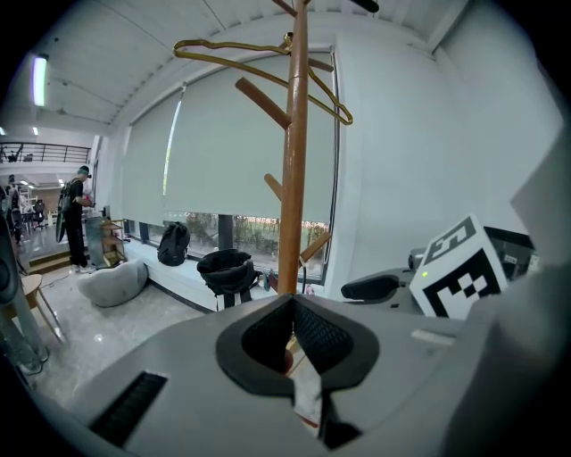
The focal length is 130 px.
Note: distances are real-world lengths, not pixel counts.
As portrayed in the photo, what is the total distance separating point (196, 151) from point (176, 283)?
133.0cm

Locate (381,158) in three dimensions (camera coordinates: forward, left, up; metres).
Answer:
(0.614, -0.535, 0.384)

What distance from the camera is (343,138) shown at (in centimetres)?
71.2

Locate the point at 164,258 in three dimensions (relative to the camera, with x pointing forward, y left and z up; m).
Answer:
(1.092, 1.253, -0.327)

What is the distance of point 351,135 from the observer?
63.0 cm

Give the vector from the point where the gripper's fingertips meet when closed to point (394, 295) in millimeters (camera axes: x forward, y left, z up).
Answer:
(10, -117, -26)

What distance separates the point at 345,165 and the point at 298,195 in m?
0.656

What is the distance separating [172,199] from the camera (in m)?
1.209

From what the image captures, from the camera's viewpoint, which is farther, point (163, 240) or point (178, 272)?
point (163, 240)

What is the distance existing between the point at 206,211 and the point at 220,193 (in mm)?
235

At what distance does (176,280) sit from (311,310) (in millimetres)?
1569

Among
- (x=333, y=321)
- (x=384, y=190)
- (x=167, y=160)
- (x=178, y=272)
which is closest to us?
(x=333, y=321)

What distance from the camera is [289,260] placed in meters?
0.195

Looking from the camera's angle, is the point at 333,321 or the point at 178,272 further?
the point at 178,272

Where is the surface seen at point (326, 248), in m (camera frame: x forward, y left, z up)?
(1.018, -0.320, -0.170)

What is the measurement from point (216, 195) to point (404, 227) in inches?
54.57

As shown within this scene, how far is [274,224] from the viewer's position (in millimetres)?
1217

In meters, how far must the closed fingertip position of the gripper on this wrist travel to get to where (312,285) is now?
1.077

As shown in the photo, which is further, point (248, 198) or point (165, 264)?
point (165, 264)

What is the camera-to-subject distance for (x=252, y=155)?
3.118 ft

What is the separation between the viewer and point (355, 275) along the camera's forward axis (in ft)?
2.413

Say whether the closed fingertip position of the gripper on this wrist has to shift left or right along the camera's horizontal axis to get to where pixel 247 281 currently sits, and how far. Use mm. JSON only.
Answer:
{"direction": "left", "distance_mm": 267}

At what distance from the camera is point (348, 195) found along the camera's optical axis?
2.249ft

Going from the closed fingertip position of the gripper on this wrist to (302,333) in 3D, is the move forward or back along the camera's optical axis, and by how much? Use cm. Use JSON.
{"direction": "back", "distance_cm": 2.4}

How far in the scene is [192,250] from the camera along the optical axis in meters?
1.405

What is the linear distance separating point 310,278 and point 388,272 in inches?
40.48

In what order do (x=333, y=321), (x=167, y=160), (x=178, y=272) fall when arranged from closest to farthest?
(x=333, y=321) → (x=178, y=272) → (x=167, y=160)
